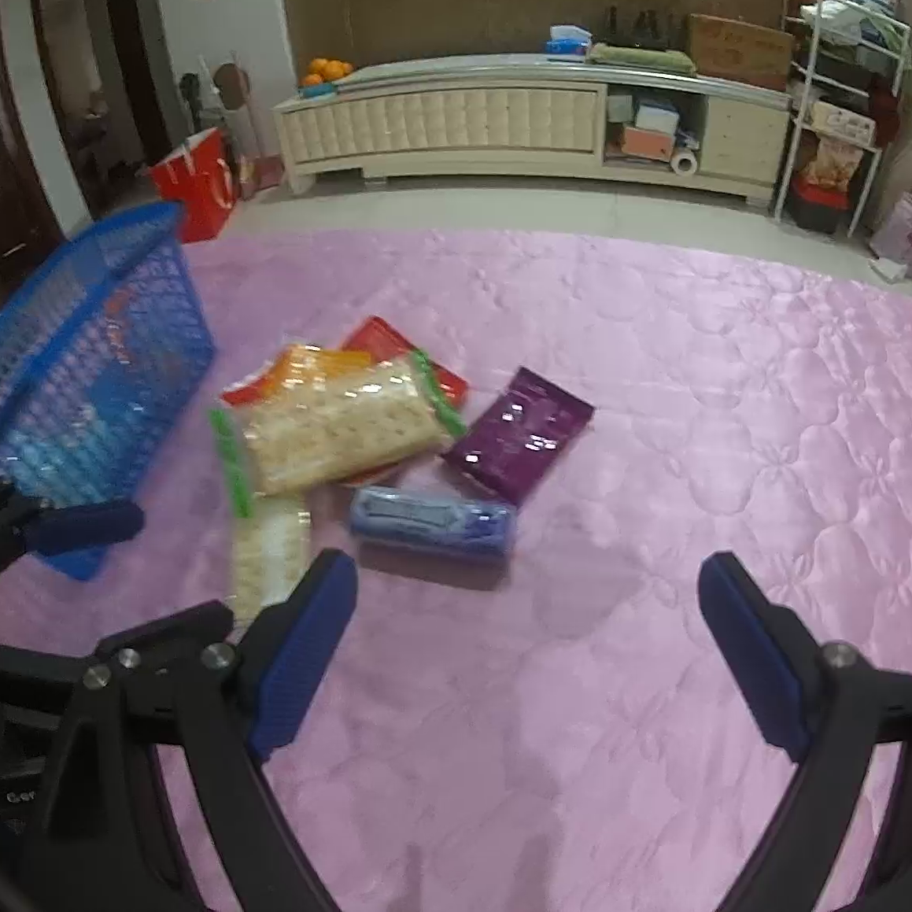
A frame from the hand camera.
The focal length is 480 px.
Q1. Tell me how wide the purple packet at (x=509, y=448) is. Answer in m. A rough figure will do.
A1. 0.05 m

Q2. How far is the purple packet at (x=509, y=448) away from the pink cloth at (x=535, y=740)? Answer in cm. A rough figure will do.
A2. 14 cm

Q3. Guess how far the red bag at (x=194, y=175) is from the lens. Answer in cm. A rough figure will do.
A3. 115 cm

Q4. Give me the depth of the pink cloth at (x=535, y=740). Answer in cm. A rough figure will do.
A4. 17 cm

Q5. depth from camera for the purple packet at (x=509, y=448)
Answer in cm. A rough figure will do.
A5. 25 cm

